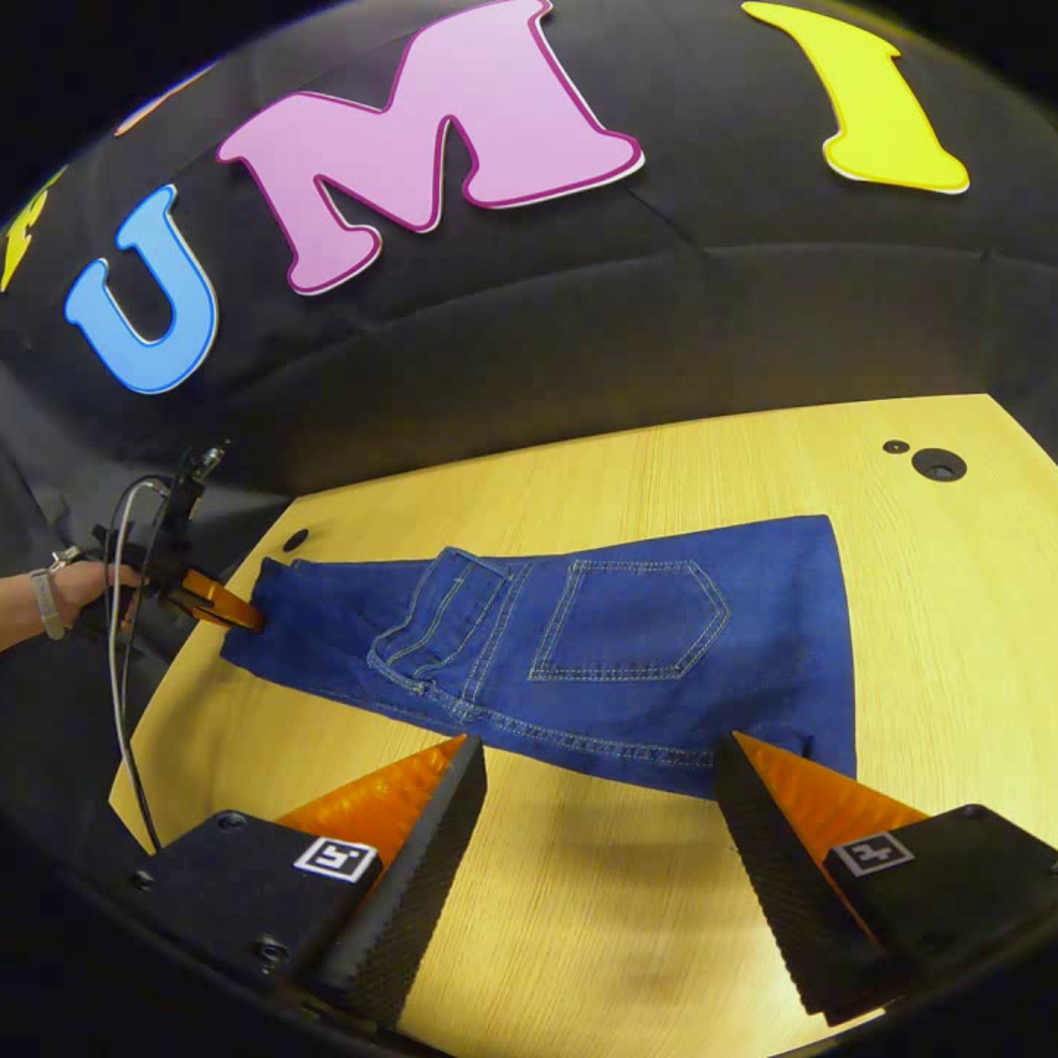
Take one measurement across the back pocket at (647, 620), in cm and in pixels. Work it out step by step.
True span ~ 13.6 cm
Edges: (548, 620), (728, 620)
Span in the image = 728 - 548 = 180 px
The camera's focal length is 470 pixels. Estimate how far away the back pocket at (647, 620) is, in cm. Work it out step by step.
Distance = focal length * true span / span in the image = 470 * 13.6 / 180 = 35.5 cm
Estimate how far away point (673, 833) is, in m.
0.212
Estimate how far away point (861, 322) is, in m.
0.372
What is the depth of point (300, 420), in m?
0.531
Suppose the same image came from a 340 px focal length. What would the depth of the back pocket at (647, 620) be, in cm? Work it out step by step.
Distance = focal length * true span / span in the image = 340 * 13.6 / 180 = 25.7 cm
